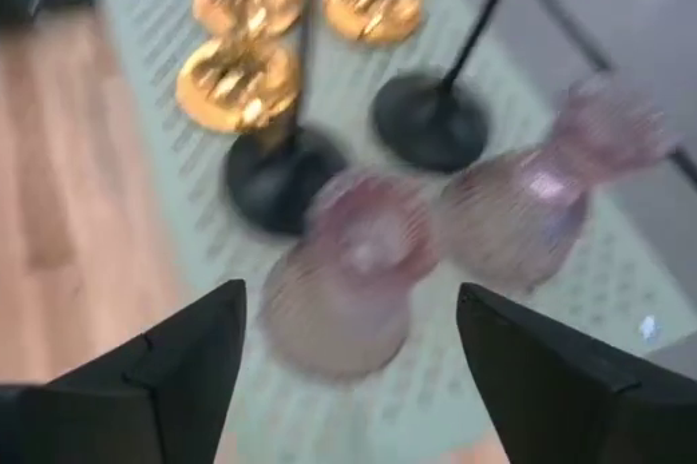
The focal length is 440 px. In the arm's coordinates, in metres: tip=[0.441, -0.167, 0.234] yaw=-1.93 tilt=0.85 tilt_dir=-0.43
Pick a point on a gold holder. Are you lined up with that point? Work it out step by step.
Gold holder: pixel (372, 10)
Spot straight below the gripper: (320, 362)
Gap right in the picture ≈ 0.032 m
Gap up in the picture ≈ 0.208 m
Picture right, in the arm's axes = (cos(yaw), sin(yaw)) = (cos(-1.93), sin(-1.93)) = (-0.352, -0.936)
Picture up, in the arm's axes = (-sin(yaw), cos(yaw)) = (0.936, -0.352)
Move = gap right * picture right + gap up * picture up = 0.032 * (-0.352, -0.936) + 0.208 * (0.936, -0.352) = (0.183, -0.103) m
Goal = tip + move = (0.441, -0.167) + (0.183, -0.103) = (0.624, -0.270) m
Distance to move = sqrt(0.183^2 + (-0.103)^2) = 0.210 m
Lined up (within 0.02 m)? 0.210 >= 0.02, so no
